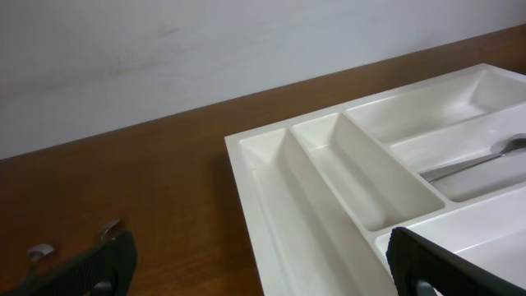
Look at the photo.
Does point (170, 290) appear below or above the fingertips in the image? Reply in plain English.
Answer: Point (170, 290) appears below the fingertips in the image.
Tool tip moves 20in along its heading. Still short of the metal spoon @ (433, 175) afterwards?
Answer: No.
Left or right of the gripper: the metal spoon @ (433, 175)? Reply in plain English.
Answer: Pretty sure it's right.
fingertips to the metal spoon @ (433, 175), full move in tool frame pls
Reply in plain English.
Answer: It's 8.0in to the right, 3.8in down and 7.8in forward in the gripper's frame.
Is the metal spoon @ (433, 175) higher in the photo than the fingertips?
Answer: Yes.
